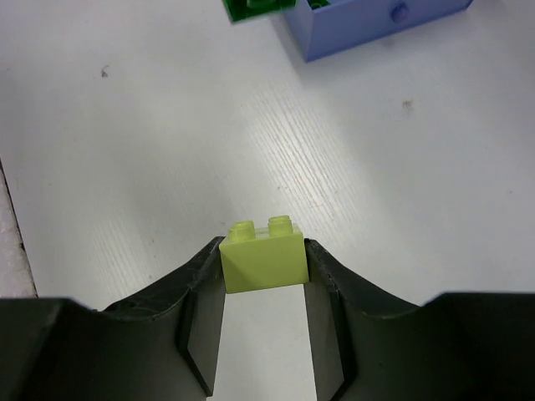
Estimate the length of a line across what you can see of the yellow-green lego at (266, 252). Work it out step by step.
True size: about 3.1 cm
Opposite edges: (221, 259), (303, 248)
Size in pixels = sqrt((303 - 221)^2 + (259 - 248)^2) = 83 px
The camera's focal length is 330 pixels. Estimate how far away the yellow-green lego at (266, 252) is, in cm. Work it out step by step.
Depth = focal length * true size / size in pixels = 330 * 3.1 / 83 = 12.3 cm
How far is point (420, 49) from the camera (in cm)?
39.3
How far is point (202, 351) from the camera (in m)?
0.095
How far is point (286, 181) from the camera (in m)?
0.348
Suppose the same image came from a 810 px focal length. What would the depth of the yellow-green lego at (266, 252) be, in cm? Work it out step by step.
Depth = focal length * true size / size in pixels = 810 * 3.1 / 83 = 30.3 cm
